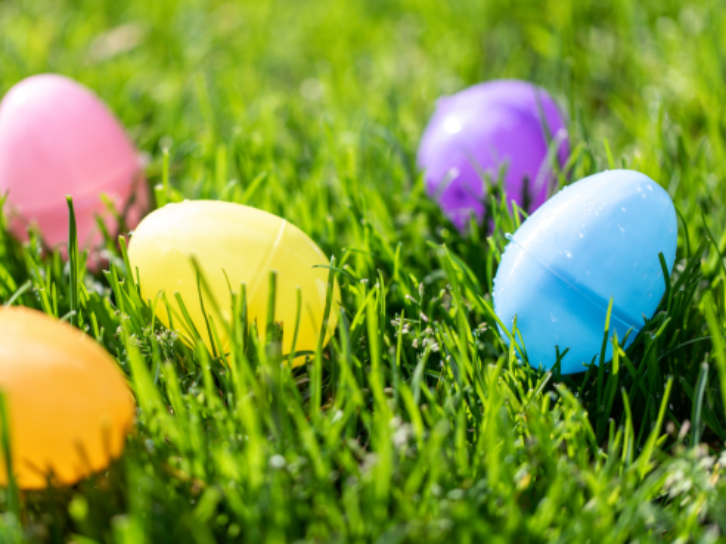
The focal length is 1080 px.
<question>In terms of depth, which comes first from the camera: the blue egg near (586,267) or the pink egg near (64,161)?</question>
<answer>The blue egg.</answer>
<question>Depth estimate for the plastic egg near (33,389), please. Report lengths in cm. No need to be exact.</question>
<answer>24 centimetres.</answer>
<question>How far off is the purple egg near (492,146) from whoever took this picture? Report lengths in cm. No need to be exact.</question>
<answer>35 centimetres.</answer>
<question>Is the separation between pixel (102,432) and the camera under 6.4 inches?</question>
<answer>No.</answer>
